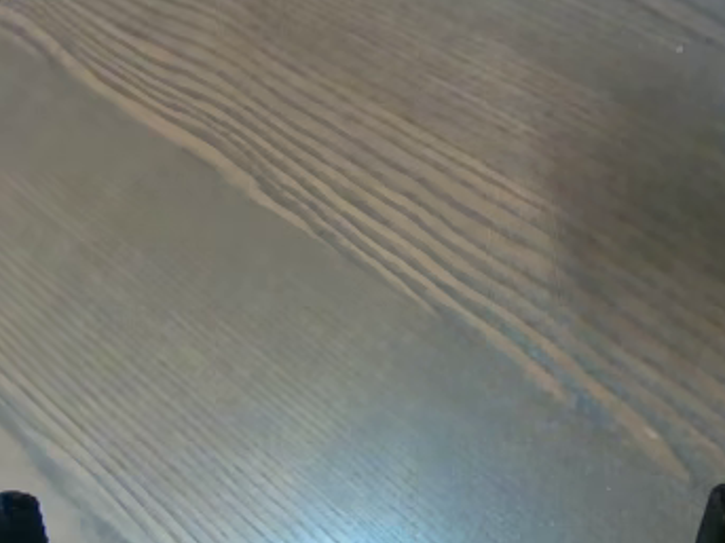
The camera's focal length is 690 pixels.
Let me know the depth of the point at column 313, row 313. The camera's distance to the point at column 313, row 313 comes out to 0.366 m.
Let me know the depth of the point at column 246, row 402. The camera's distance to the point at column 246, row 402 comes out to 0.364 m.
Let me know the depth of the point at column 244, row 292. The camera's distance to the point at column 244, row 292 comes out to 0.378 m.
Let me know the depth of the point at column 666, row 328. The camera's distance to the point at column 666, row 328 comes out to 0.322 m.
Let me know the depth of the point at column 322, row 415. The camera's distance to the point at column 322, row 415 comes out to 0.352 m.
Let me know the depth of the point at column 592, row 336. The camera's distance to the point at column 592, row 336 comes out to 0.329 m.
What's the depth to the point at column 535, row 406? The point at column 535, row 406 lies at roughly 0.328 m from the camera.
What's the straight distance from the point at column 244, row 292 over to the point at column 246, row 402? As the crow flies, the point at column 244, row 292 to the point at column 246, row 402 is 0.060 m.
